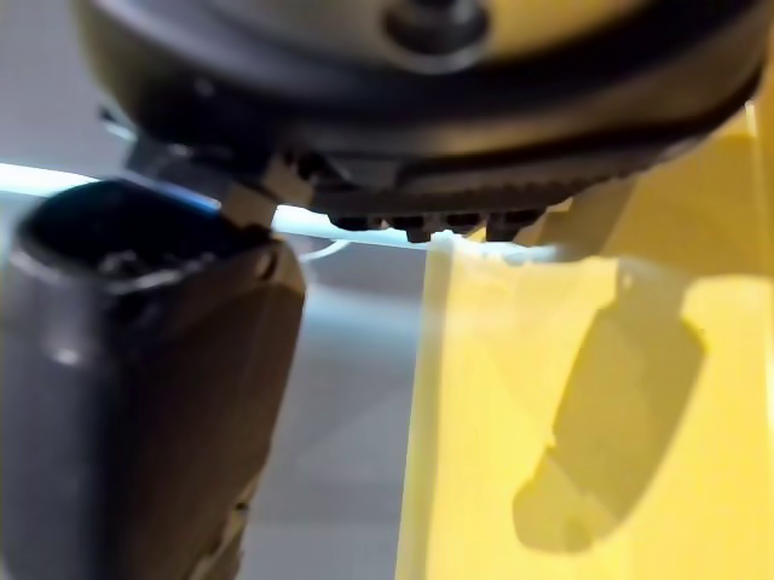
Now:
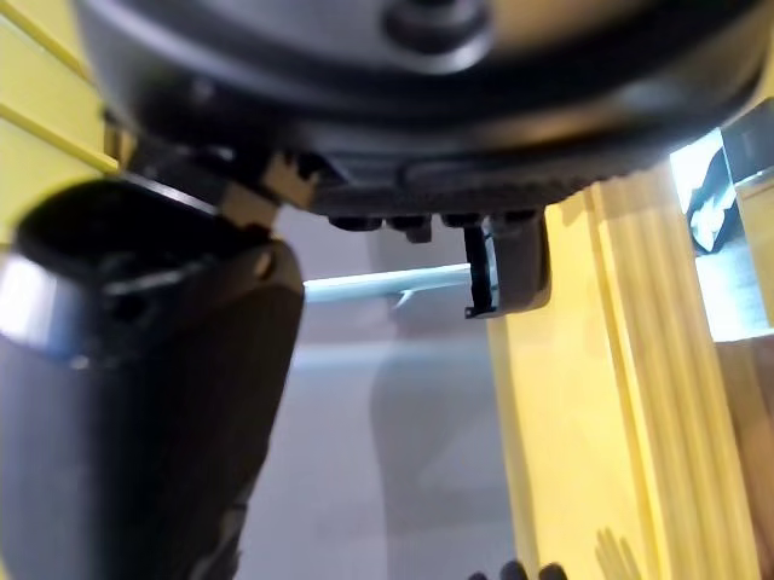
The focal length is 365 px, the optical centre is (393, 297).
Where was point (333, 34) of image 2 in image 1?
moved
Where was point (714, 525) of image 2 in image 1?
out of view
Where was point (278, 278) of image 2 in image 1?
on the gripper
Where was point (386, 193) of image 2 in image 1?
on the gripper
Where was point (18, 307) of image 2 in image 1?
moved
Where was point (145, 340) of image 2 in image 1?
on the gripper
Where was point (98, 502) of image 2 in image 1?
on the gripper
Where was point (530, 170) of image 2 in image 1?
on the gripper
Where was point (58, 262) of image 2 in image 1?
on the gripper
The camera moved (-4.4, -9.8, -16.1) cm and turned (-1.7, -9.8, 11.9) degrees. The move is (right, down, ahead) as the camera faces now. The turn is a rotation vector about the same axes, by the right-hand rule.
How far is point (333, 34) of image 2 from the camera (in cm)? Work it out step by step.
Match in image 1: it moved, so can't triangulate
Depth ≈ 4.2 cm
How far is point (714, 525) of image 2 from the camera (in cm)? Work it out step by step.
Match in image 1: out of view, so can't triangulate
Depth ≈ 15.3 cm
